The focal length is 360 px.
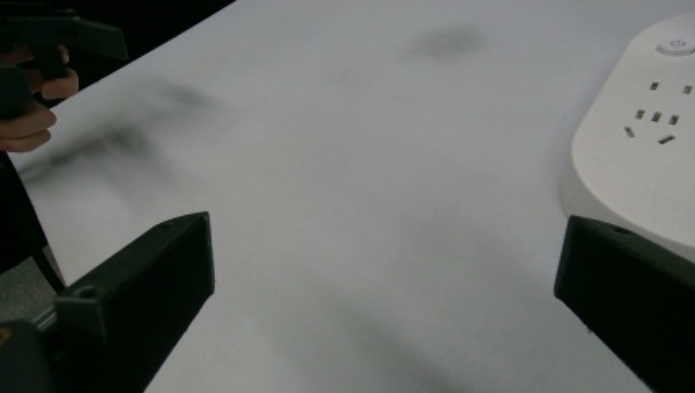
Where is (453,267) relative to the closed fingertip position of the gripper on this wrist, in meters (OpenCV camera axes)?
(0.044, 0.029, 0.064)

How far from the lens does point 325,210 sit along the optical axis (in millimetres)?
225

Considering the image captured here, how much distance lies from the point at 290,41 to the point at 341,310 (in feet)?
1.104

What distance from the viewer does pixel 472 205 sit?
0.196 m

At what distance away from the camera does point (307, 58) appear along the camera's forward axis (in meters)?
0.372

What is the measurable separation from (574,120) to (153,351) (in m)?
0.242

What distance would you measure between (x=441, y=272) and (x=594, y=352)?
67 millimetres

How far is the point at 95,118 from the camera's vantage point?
42.5cm

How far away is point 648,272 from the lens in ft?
0.222

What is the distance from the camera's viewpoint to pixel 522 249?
0.172 meters

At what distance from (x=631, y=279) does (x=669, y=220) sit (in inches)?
3.43

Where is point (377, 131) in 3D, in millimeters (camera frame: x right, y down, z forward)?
(23, -47, 261)

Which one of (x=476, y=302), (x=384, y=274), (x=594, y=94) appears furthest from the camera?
(x=594, y=94)

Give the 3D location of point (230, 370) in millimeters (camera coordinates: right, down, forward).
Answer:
(-57, 86, 174)

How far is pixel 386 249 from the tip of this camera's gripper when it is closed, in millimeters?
86

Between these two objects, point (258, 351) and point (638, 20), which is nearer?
point (258, 351)

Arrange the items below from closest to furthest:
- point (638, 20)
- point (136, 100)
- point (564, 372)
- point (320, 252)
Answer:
point (564, 372) < point (320, 252) < point (638, 20) < point (136, 100)

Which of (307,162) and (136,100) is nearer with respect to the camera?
(307,162)

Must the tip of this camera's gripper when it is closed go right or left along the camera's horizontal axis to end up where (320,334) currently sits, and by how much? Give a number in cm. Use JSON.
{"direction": "left", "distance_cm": 2.2}

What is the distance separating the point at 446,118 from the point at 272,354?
0.607ft

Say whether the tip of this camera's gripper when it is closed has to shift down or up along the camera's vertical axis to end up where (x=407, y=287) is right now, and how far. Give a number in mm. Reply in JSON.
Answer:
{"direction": "down", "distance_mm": 39}

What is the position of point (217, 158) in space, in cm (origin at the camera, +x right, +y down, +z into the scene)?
(-10.8, -3.2, 29.8)

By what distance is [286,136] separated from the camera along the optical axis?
28.9 cm

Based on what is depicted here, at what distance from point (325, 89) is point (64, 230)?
0.816 feet

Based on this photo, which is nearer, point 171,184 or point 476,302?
point 476,302

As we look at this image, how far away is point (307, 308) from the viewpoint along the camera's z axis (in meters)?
0.184

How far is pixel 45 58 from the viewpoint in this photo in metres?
0.287
